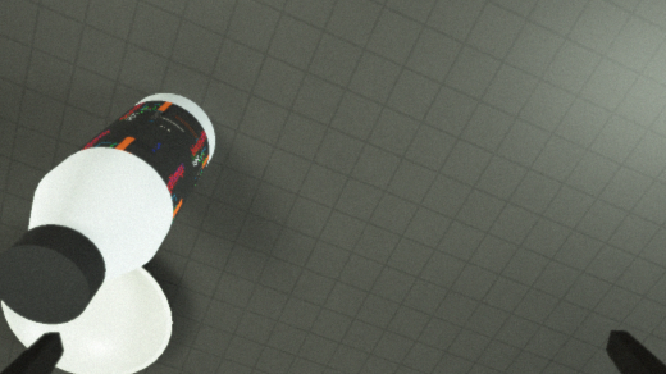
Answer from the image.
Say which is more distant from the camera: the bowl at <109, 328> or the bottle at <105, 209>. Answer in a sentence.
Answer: I think the bowl.
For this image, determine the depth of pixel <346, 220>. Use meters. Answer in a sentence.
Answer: The depth is 0.308 metres.
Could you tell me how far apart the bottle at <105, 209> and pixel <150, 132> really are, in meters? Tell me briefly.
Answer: Straight line: 0.057 metres.
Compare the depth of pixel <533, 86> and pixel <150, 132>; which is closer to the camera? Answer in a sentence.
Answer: The nearer one is pixel <150, 132>.
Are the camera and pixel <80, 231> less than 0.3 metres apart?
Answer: Yep
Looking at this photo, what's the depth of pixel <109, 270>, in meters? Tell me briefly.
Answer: Depth: 0.177 metres.
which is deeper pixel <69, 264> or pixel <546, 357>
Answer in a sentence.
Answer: Pixel <546, 357> is further away.
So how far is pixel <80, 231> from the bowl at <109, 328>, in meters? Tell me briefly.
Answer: Approximately 0.200 metres.
